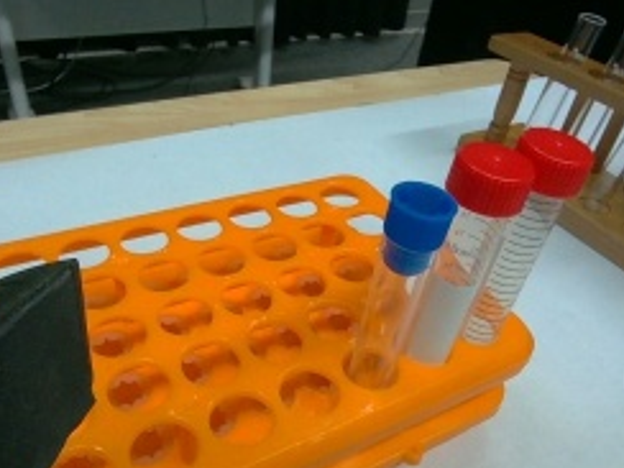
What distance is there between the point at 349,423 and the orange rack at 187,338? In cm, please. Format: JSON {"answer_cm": 5.7}
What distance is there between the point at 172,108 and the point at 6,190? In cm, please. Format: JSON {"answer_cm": 18.0}
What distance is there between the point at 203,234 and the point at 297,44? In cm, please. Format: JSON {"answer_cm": 227.4}
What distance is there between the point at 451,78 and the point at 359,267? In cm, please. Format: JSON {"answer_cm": 43.5}
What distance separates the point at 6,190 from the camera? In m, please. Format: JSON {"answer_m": 0.312}
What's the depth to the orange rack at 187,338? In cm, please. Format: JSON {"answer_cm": 17.6}
